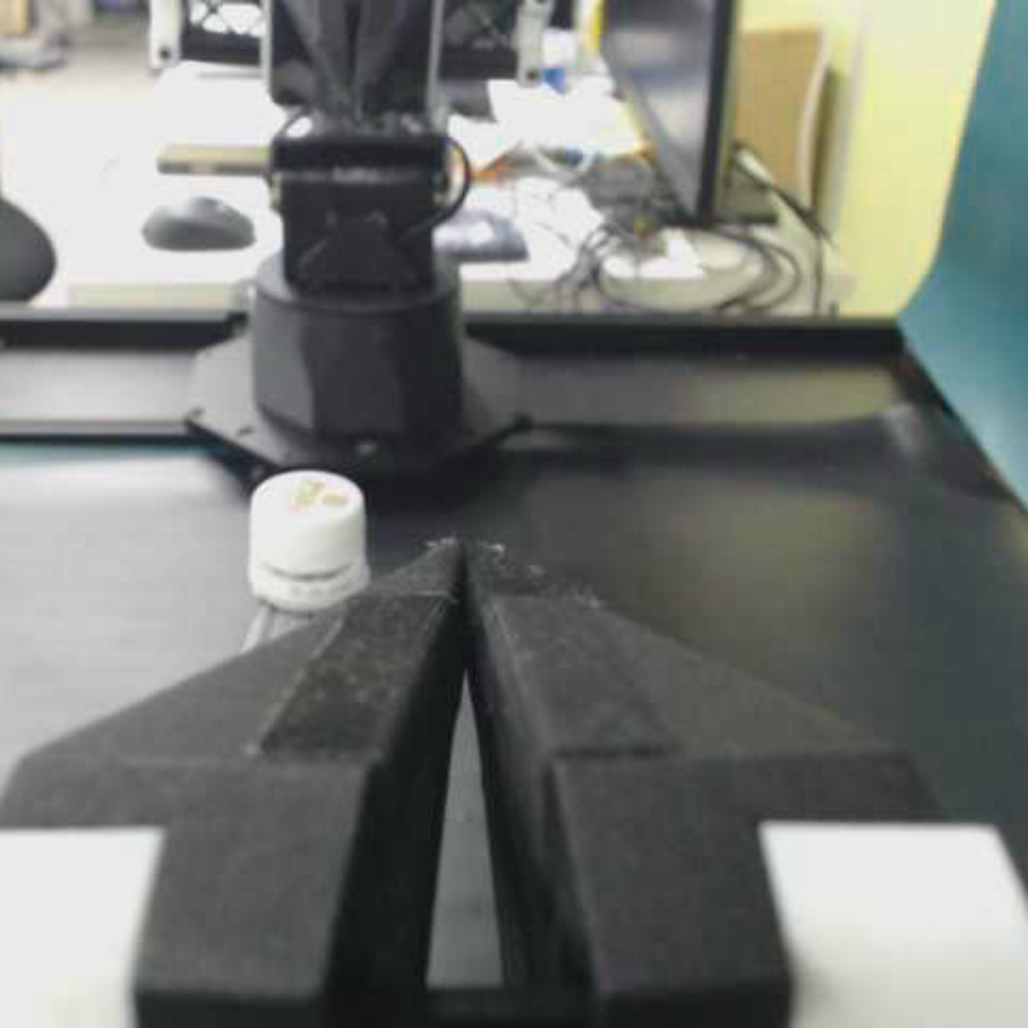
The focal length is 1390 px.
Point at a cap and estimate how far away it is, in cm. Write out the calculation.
Position in the image: (305, 536)
Edge pixels: (249, 542), (365, 542)
Size in the image = 365 − 249 = 116 px
True size ≈ 3.2 cm
Depth = focal length × true size ÷ size in the image = 1390 × 3.2 ÷ 116 = 38.3 cm
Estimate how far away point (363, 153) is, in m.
0.680
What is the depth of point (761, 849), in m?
0.070
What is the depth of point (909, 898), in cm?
6.8
